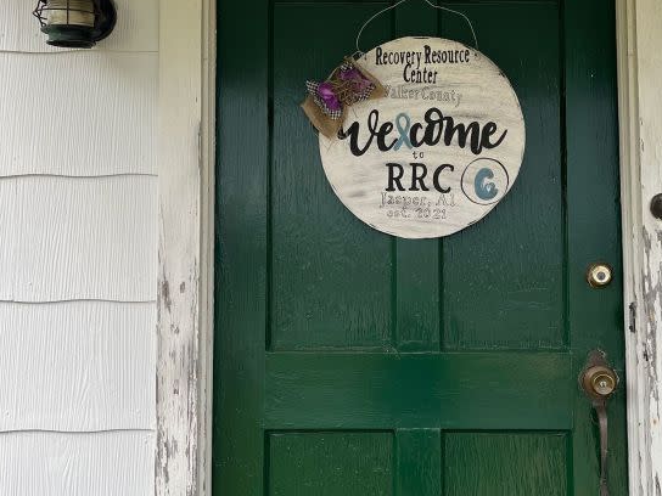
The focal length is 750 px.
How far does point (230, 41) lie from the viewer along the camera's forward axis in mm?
1752

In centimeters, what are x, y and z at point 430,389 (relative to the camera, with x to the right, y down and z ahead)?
(22, 32, 168)

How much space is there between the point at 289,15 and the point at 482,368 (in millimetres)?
927

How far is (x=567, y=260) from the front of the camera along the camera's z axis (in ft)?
5.48

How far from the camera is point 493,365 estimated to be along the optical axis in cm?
167

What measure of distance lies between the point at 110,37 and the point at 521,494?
137 centimetres

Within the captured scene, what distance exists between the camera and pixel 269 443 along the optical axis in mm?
1729

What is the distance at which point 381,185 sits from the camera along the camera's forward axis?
1.71 m

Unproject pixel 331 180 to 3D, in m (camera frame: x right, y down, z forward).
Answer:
(0.00, -0.15, 1.72)

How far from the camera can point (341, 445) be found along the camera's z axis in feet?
5.61

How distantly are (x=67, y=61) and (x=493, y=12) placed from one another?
97 cm

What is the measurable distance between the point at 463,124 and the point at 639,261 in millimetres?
495

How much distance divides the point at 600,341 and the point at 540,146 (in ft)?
1.51

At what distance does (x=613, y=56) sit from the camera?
1.66 metres

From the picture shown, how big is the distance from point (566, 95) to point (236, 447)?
3.59 ft

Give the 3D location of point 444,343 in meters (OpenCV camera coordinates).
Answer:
(0.26, 0.21, 1.69)

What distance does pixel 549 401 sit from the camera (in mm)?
1654

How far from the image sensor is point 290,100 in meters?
1.75
